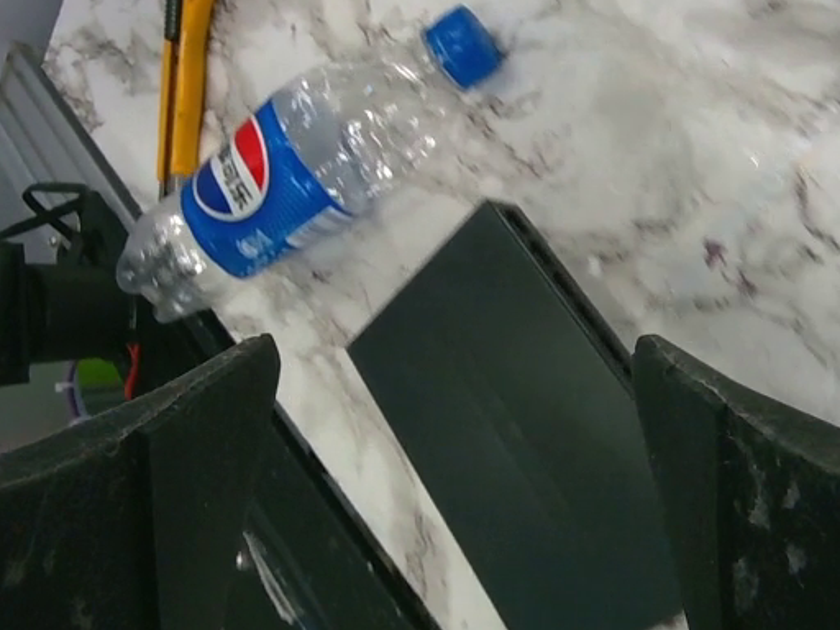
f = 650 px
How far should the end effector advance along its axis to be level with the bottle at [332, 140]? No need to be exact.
It's 14cm.
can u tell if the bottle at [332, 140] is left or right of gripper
The answer is left.
